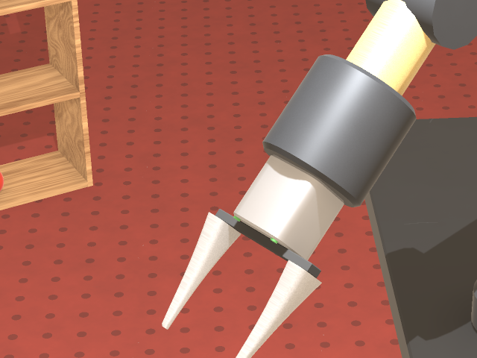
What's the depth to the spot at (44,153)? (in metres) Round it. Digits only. 2.8
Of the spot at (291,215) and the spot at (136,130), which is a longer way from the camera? spot at (136,130)
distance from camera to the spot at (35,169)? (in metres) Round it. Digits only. 2.7
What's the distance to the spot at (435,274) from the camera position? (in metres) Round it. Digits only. 1.1
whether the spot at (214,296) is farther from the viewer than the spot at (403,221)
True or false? True
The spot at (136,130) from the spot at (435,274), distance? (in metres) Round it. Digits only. 1.8
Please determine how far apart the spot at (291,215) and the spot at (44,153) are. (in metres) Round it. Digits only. 2.0
